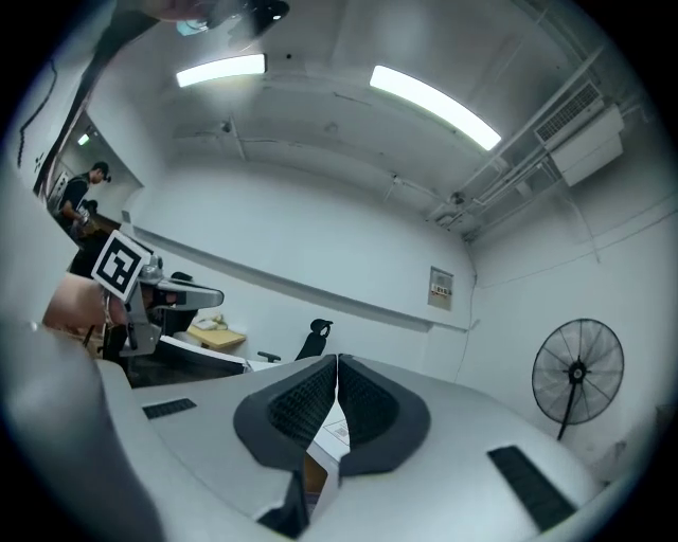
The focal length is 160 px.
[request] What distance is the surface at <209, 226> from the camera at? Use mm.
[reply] It's about 1710 mm away.
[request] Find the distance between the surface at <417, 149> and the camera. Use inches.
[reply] I'd say 64.5 in.
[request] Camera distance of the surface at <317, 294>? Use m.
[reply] 1.882 m from the camera.
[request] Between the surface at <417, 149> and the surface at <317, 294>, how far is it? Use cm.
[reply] About 226.8 cm apart.
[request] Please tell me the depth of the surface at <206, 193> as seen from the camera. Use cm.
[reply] Its depth is about 180.0 cm.
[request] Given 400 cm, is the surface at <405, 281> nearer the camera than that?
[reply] yes
